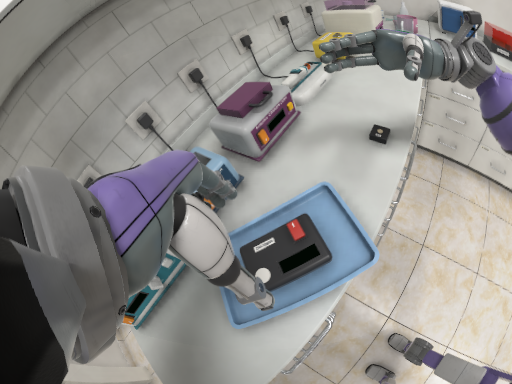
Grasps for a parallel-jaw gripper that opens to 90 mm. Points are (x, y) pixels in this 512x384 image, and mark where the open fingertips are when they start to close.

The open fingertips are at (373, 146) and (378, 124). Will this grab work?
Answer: Yes

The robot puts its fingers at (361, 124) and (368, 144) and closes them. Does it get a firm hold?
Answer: No

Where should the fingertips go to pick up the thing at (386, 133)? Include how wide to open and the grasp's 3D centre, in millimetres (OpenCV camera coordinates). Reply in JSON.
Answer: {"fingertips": [[366, 132], [392, 140]], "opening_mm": 61, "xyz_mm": [262, -118, 357]}

